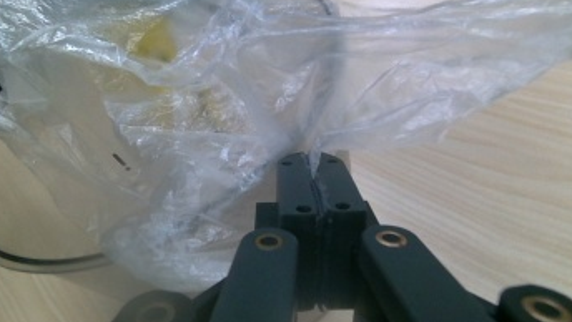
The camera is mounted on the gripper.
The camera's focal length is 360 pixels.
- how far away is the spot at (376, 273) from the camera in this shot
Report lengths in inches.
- 2.6 inches
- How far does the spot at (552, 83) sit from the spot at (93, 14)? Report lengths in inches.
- 12.7 inches
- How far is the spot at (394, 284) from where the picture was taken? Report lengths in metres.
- 0.060 metres
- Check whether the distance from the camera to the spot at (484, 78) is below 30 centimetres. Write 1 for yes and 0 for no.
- 1
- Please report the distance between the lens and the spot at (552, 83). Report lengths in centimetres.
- 28.3 centimetres
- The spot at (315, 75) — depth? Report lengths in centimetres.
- 17.1 centimetres
